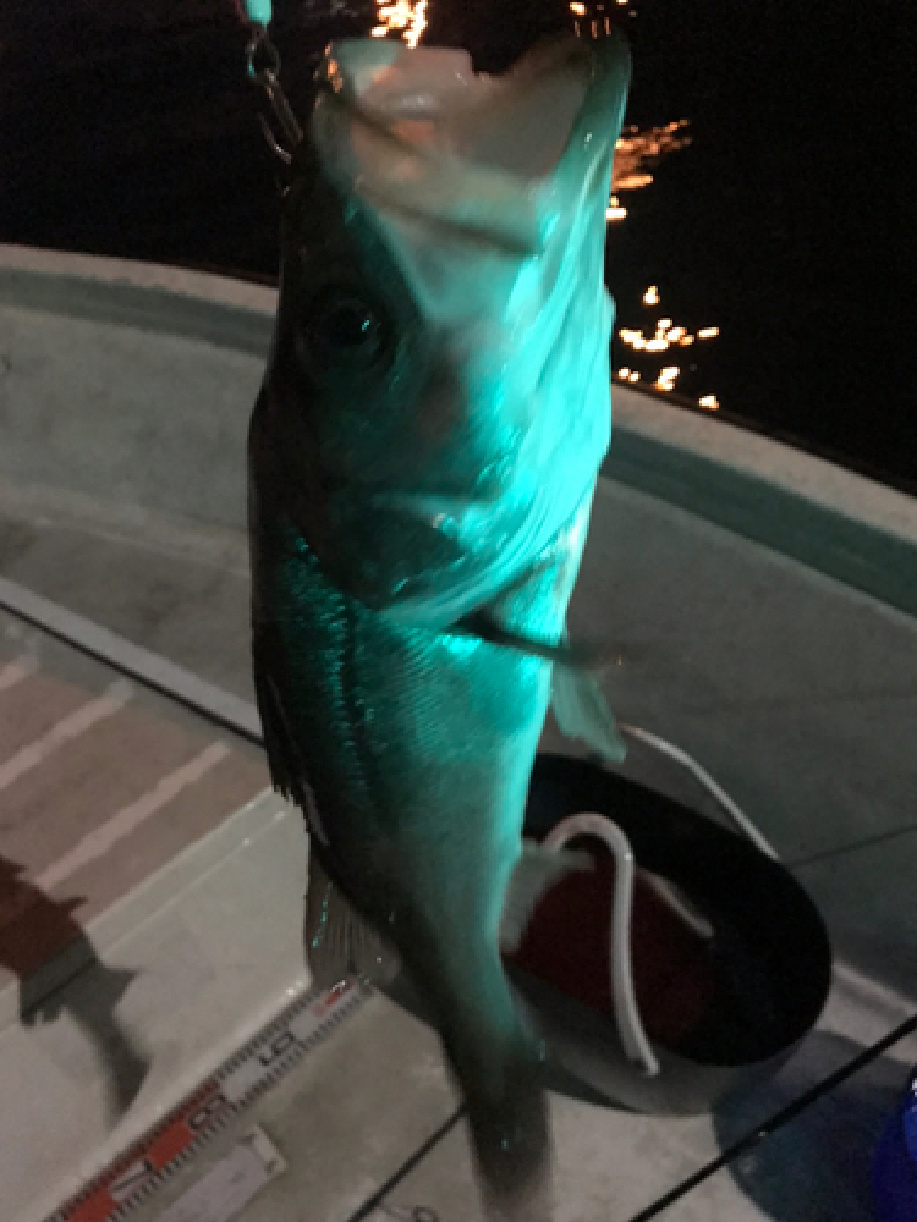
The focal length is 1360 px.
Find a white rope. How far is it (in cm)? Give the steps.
Pixel: (617, 929)
Opposite edges: (590, 812), (649, 1076)
Size in pixels = sqrt((649 - 590)^2 + (1076 - 812)^2) = 271 px
Actual size ≈ 24.0 cm
Distance from the camera = focal length * actual size / size in pixels = 1360 * 24.0 / 271 = 120.4 cm
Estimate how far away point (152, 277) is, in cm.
177.5
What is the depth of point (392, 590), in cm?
72.7
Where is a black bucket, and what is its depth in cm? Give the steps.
Pixel: (673, 969)
Opposite edges: (541, 756), (756, 1079)
Size in pixels = sqrt((756 - 541)^2 + (1079 - 756)^2) = 388 px
Actual size ≈ 37.5 cm
Distance from the camera = focal length * actual size / size in pixels = 1360 * 37.5 / 388 = 131.4 cm
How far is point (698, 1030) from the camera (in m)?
1.279
